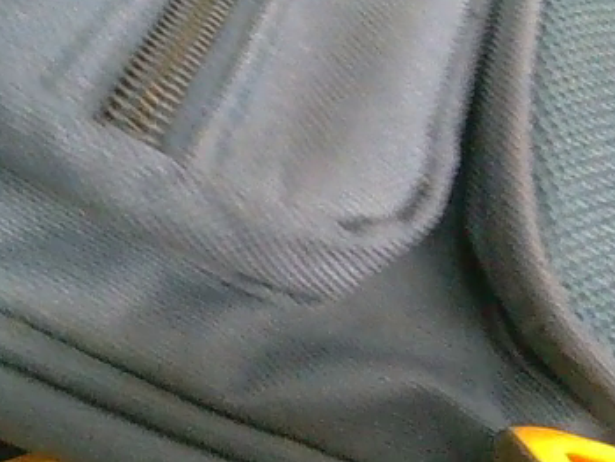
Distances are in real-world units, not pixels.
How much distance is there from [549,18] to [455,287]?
0.049 metres

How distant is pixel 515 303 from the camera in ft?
0.319

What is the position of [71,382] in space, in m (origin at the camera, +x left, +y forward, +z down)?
(0.025, 0.073, 0.016)

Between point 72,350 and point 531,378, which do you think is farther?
point 531,378

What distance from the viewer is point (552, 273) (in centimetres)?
9.5

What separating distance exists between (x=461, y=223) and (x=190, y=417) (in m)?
0.052

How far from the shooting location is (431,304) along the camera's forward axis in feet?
0.326

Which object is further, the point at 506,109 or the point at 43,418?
the point at 506,109

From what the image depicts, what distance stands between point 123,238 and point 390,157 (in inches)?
1.57

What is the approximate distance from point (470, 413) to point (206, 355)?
1.56 inches

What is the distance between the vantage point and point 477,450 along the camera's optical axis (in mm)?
96

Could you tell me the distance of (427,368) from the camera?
95 millimetres

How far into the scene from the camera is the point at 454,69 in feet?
0.358

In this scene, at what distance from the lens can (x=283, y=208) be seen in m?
0.084

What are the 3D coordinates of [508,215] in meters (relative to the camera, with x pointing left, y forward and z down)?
(-0.029, 0.099, -0.002)

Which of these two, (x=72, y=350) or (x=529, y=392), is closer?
(x=72, y=350)

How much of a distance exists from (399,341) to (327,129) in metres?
0.031

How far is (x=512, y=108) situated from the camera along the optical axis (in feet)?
0.345

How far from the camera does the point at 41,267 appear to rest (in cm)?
7.2

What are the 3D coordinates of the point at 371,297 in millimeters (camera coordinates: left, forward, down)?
(-9, 93, 9)

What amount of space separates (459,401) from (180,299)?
4.2cm
